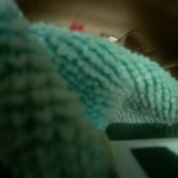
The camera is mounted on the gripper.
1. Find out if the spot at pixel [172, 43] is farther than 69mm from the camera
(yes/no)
yes
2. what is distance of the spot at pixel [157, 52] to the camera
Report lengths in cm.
13.9cm
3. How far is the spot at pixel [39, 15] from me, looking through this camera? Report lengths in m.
0.125m
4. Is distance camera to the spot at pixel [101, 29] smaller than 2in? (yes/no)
no
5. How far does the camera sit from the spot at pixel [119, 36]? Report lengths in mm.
136mm
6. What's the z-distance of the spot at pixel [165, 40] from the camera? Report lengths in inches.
5.4in
